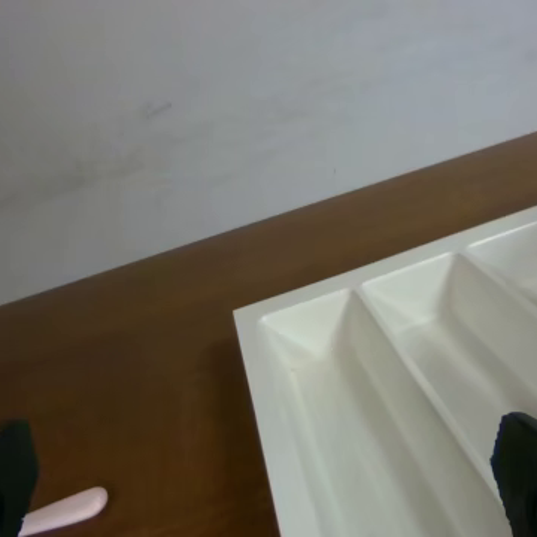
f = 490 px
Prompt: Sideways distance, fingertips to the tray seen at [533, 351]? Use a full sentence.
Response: In the left-right direction, the tray seen at [533, 351] is displaced from the claw by 15.6 centimetres right.

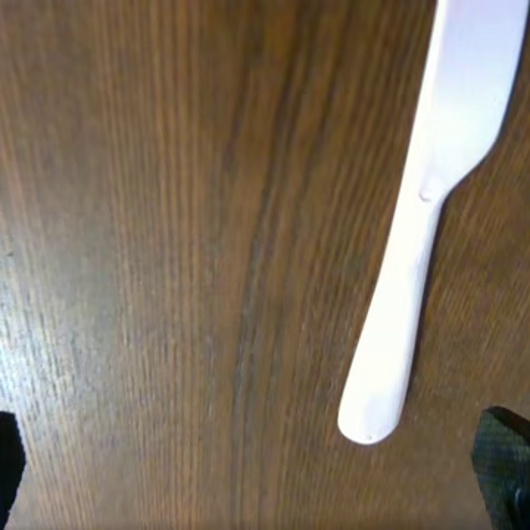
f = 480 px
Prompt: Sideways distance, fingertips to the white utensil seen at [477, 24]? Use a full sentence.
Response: In the left-right direction, the white utensil seen at [477, 24] is displaced from the claw by 5.3 centimetres right.

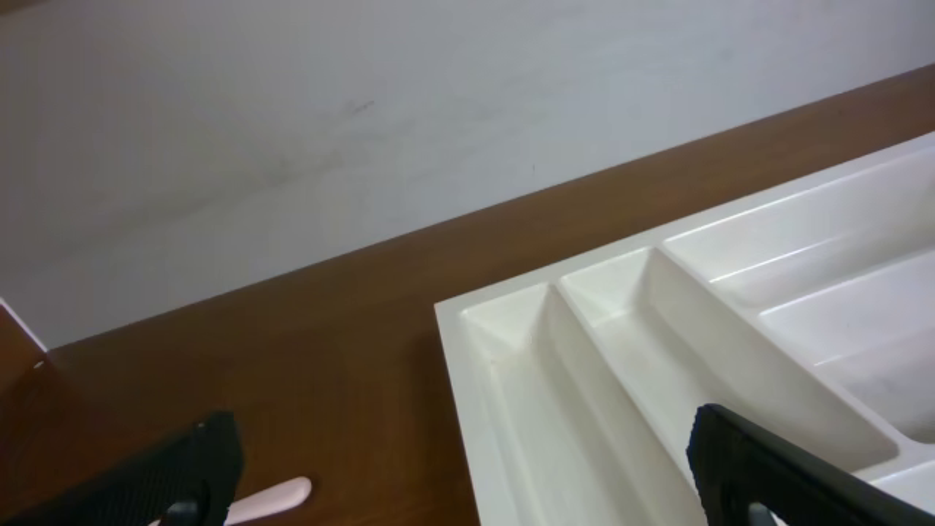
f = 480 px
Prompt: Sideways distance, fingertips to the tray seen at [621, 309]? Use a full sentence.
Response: In the left-right direction, the tray seen at [621, 309] is displaced from the claw by 12.1 centimetres right.

